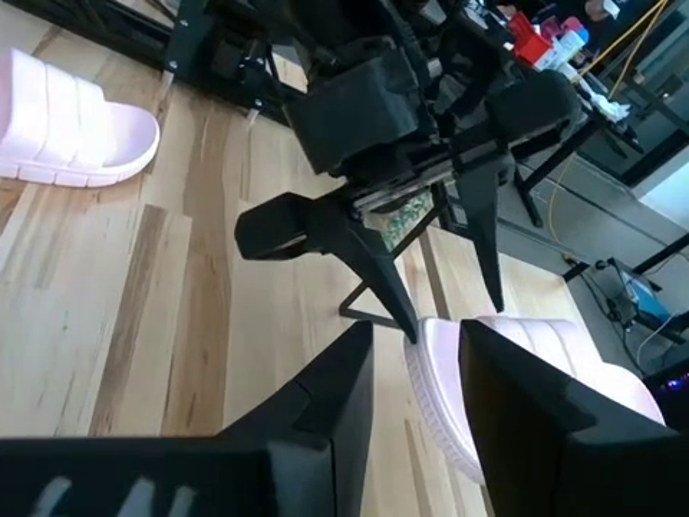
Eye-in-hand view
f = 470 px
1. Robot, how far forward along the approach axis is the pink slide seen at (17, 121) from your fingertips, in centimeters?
25.9 cm
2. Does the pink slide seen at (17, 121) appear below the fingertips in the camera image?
no
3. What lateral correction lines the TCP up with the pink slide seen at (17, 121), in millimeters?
280 mm to the left
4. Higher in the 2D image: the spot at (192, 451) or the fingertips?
the fingertips
